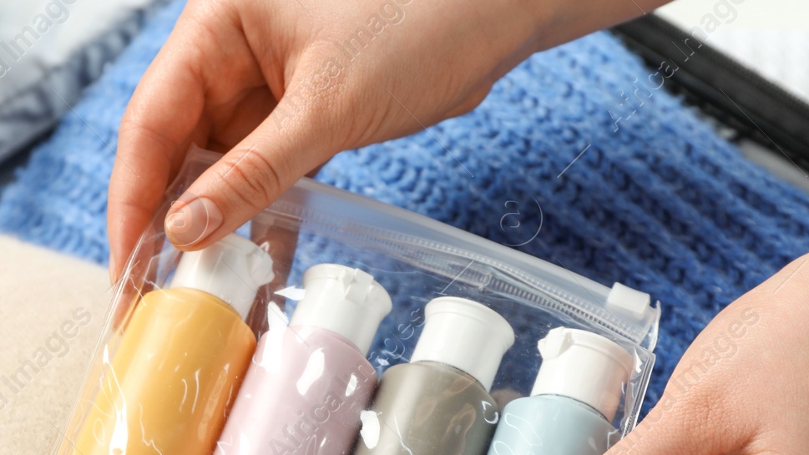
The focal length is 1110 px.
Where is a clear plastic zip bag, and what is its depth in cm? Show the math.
Pixel: (346, 433)
Edges: (68, 422), (629, 427)
Apparent size = √((629 − 68)² + (427 − 422)²) = 561 px
Real size ≈ 15.8 cm
Depth = focal length × real size ÷ apparent size = 1110 × 15.8 ÷ 561 = 31.3 cm
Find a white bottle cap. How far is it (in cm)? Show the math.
Pixel: (584, 367)
Edges: (538, 349), (624, 383)
Apparent size = √((624 − 538)² + (383 − 349)²) = 92 px
Real size ≈ 2.7 cm
Depth = focal length × real size ÷ apparent size = 1110 × 2.7 ÷ 92 = 32.6 cm
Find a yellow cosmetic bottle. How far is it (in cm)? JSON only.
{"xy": [157, 417], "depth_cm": 30.4}
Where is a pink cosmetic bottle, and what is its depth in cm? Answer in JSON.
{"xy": [282, 452], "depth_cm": 30.3}
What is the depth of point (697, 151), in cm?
43.3
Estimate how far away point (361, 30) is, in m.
0.381
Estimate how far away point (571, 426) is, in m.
0.309
